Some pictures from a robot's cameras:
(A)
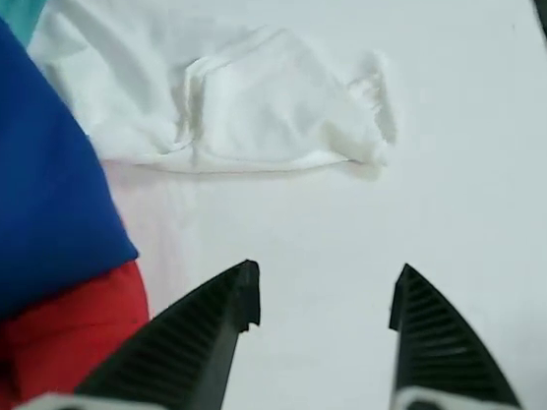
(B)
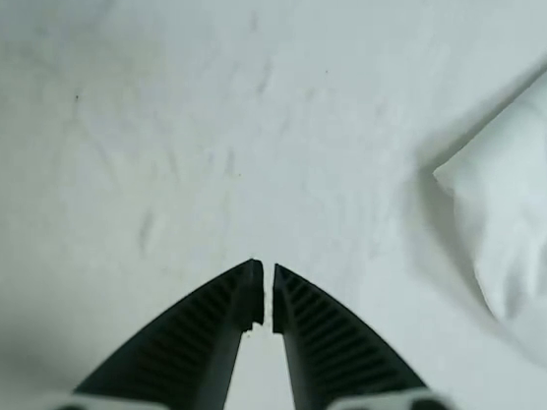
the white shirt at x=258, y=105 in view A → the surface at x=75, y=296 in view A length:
168 millimetres
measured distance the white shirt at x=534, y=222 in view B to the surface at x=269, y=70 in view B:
177 millimetres
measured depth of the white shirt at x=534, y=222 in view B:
253 millimetres
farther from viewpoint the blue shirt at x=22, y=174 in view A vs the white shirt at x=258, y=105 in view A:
the white shirt
